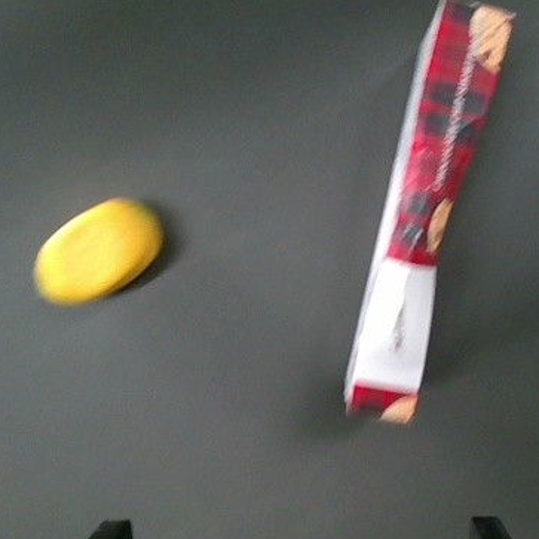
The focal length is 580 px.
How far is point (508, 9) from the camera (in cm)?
36.8
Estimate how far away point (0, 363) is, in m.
0.398
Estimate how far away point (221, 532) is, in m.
0.426
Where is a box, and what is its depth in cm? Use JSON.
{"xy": [425, 210], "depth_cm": 31.2}
